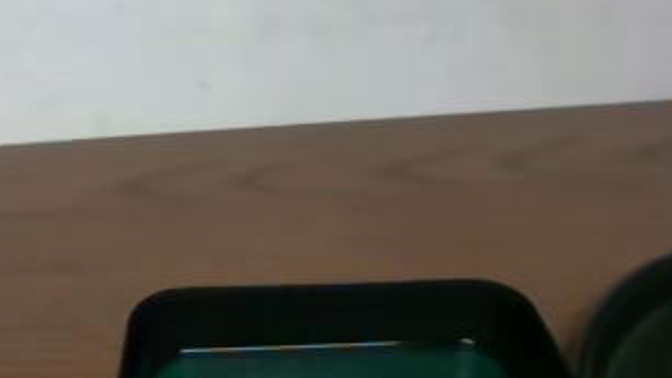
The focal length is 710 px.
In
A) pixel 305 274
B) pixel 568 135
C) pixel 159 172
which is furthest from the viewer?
pixel 568 135

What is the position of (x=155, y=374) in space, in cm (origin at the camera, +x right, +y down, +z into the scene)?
(-8.8, 9.1, 33.2)

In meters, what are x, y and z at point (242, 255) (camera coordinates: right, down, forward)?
(-0.060, 0.042, 0.445)

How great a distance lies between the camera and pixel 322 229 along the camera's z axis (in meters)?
0.48

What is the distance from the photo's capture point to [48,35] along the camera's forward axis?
54.9 centimetres

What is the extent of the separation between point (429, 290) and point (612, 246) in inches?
6.94

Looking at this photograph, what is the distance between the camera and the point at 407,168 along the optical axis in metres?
0.56

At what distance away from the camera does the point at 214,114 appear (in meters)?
0.61

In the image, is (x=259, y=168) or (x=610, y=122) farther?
(x=610, y=122)

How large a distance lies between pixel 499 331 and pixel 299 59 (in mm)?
328

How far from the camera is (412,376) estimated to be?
1.136ft

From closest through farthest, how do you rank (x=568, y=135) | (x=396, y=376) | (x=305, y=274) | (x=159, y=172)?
(x=396, y=376)
(x=305, y=274)
(x=159, y=172)
(x=568, y=135)

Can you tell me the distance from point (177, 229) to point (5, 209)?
13.3 centimetres

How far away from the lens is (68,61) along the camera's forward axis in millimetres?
561

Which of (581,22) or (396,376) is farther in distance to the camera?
(581,22)

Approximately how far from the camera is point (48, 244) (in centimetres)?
44.4

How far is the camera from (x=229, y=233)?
1.537 feet

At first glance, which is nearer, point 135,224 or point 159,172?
point 135,224

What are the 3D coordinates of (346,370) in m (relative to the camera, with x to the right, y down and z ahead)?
(0.004, 0.089, 0.347)

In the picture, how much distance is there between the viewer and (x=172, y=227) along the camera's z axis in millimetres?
471

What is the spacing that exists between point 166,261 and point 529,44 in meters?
0.38

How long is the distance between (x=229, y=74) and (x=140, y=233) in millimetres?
187

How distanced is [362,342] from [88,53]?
351 millimetres
